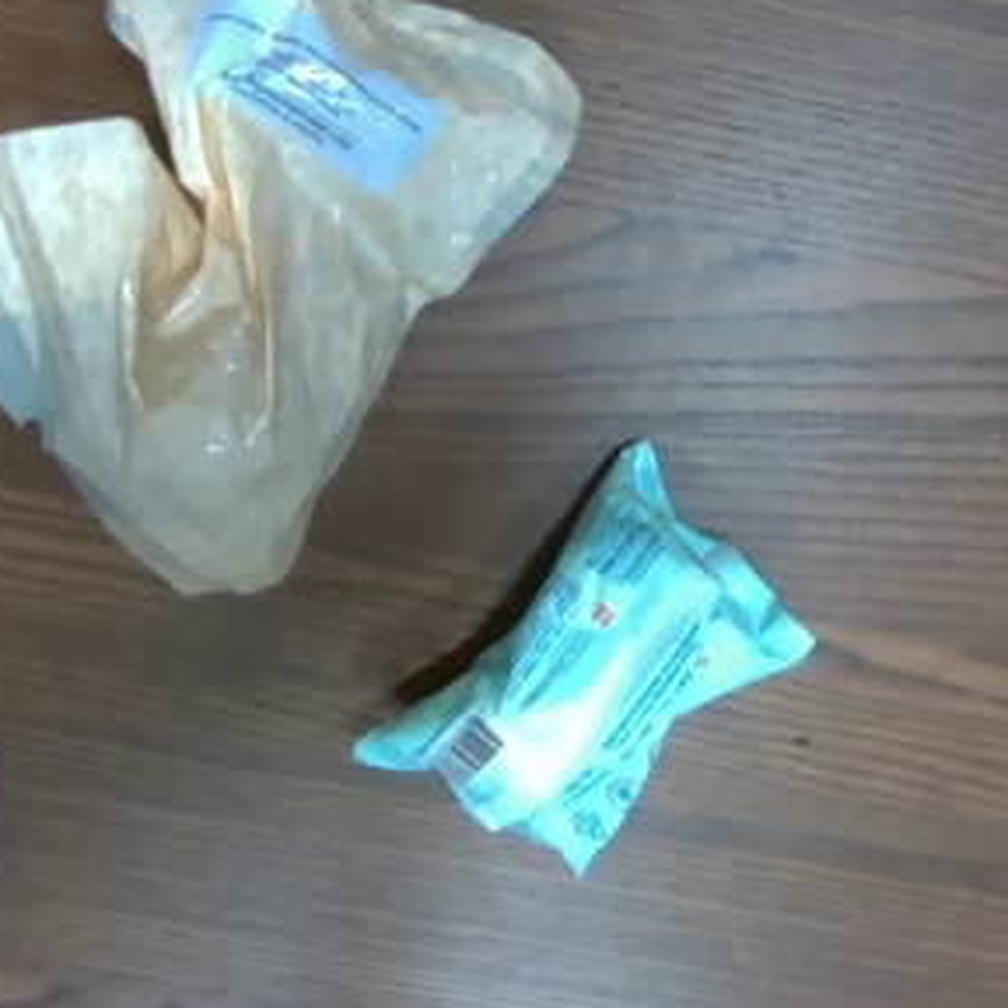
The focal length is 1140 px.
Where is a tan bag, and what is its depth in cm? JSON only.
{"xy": [187, 309], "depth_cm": 30.3}
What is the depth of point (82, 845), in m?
0.37
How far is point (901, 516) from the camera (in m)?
0.38
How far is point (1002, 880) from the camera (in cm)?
39.4
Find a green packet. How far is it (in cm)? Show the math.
Position in the image: (659, 624)
Endpoints: (464, 802), (724, 542)
Size in the image = sqrt((724 - 464)^2 + (802 - 542)^2) = 368 px
Actual size ≈ 11.3 cm
Distance from the camera = focal length * actual size / size in the image = 1140 * 11.3 / 368 = 35.0 cm
